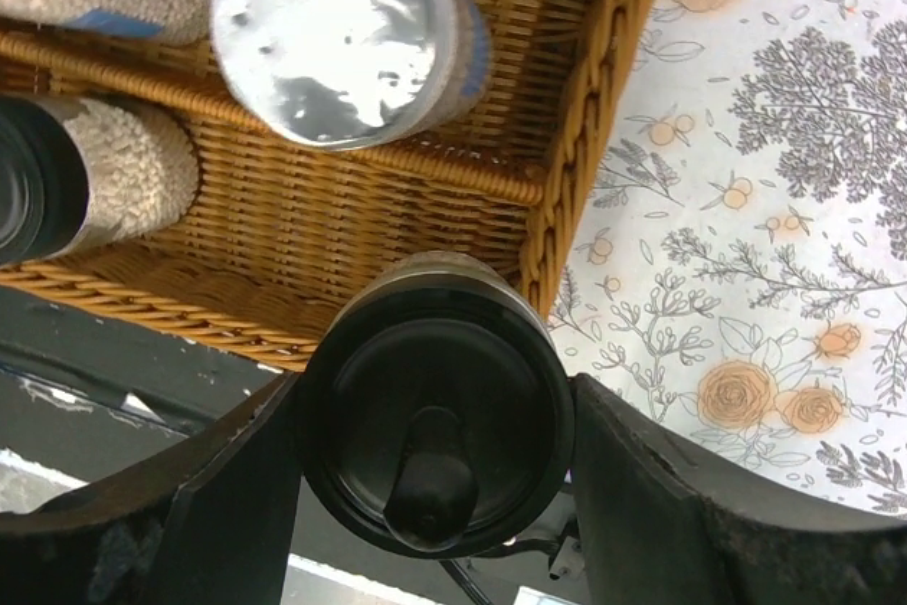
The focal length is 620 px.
The width of the black knobbed lid near 431,399 is 0.06 m.
The nearer to the camera, of the wicker near 308,216 and the black knobbed lid near 431,399, is the black knobbed lid.
Seen from the camera, the floral cloth near 799,306 lies at a depth of 0.31 m.
